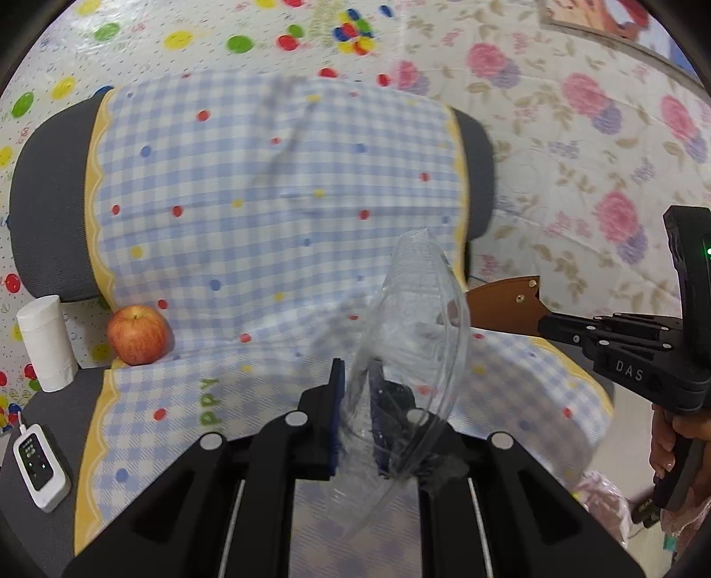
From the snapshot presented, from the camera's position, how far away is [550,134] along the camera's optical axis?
397 mm

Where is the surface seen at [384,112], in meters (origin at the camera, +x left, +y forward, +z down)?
(-0.046, 0.347, -0.288)

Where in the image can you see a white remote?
(40,463)

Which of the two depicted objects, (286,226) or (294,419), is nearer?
(294,419)

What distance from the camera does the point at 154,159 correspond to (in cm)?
21.4

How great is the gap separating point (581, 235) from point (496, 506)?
621 mm

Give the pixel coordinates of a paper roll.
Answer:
(45,342)

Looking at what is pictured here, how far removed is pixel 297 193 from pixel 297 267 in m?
0.097

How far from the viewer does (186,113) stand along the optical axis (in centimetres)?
21.4

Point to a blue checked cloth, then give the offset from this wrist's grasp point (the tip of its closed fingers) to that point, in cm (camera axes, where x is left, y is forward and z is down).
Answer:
[266,200], offset (10.2, 16.2, -15.1)

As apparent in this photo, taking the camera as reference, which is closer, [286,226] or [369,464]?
[369,464]

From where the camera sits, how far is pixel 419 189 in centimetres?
39.9

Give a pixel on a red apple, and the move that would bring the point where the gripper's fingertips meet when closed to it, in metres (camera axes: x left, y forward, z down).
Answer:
(138, 334), offset (0.242, 0.106, 0.003)

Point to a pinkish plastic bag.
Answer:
[599, 502]

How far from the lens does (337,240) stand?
37.2 centimetres

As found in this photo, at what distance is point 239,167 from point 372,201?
0.621 feet

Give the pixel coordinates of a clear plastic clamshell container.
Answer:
[417, 337]

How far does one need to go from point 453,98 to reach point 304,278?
598mm

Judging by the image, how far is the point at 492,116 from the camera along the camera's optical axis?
0.476 metres

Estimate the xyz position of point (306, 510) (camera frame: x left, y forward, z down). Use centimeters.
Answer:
(3.1, 13.9, 13.8)

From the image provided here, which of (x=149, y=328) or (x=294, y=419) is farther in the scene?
(x=149, y=328)

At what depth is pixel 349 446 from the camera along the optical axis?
8.4cm

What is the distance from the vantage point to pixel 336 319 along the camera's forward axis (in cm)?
36.0
